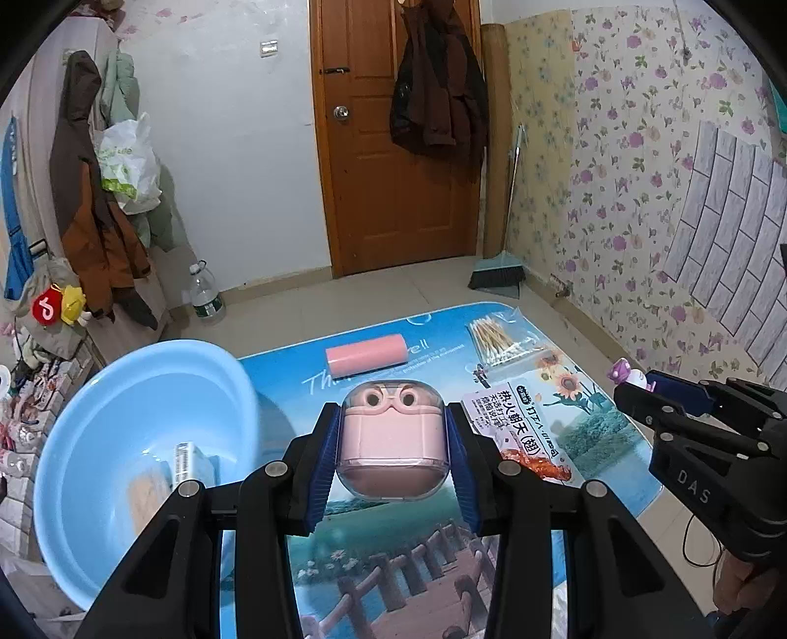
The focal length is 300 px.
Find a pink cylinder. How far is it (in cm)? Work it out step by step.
Pixel: (383, 351)
Edge pixels: (328, 364), (406, 347)
Size in pixels = sqrt((406 - 328)^2 + (364 - 347)^2) = 80 px
Actual size ≈ 8.5 cm
Distance = focal length * actual size / size in pixels = 300 * 8.5 / 80 = 31.9 cm
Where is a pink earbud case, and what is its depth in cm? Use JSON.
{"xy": [392, 440], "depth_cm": 9.8}
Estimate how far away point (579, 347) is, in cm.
113.6
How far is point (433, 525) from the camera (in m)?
0.19
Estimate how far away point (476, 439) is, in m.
0.09
